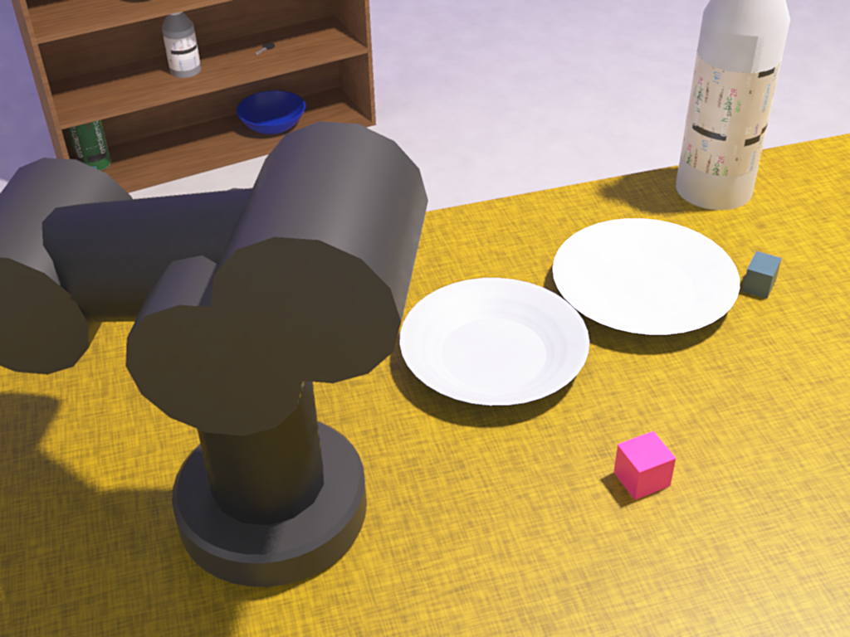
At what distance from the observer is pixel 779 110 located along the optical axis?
7.780 feet

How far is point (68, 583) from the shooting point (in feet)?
2.47

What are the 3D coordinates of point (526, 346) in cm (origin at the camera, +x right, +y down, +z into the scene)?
(8.6, 2.4, 92.0)

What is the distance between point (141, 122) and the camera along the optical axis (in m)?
2.30

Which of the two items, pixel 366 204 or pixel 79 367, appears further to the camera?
pixel 79 367

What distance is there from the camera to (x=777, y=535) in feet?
2.53

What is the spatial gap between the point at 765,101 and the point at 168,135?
1.59 metres

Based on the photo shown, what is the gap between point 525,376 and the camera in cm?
89.2

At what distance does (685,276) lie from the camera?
98.6 centimetres

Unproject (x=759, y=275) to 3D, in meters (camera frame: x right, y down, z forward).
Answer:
(0.294, -0.038, 0.956)

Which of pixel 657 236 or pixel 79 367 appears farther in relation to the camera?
pixel 657 236

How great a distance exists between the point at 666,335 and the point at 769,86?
256 millimetres

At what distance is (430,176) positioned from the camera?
2.21 meters

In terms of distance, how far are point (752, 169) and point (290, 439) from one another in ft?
1.89

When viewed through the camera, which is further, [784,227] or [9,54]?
[9,54]

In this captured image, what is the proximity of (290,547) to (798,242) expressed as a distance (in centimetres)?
58.0

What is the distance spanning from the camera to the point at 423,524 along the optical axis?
2.576 feet
